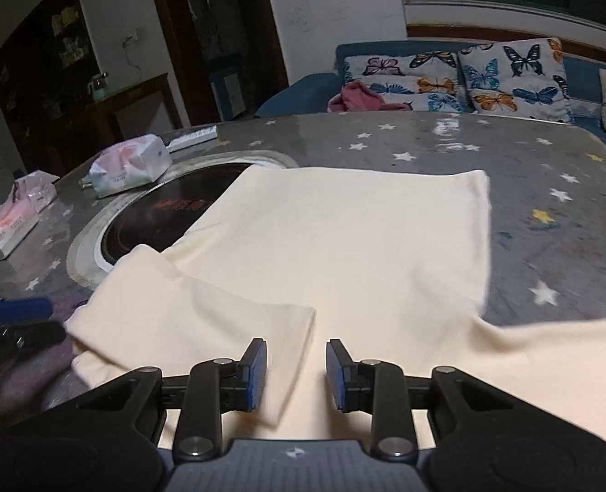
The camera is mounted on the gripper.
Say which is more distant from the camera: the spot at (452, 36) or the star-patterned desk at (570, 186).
the spot at (452, 36)
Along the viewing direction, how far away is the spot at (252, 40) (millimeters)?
3425 millimeters
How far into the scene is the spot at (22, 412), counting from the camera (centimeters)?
18.2 centimeters
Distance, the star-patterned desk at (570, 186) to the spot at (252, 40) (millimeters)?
4010 millimeters
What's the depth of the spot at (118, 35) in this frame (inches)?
82.0 inches
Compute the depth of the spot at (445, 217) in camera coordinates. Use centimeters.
26.7 centimeters
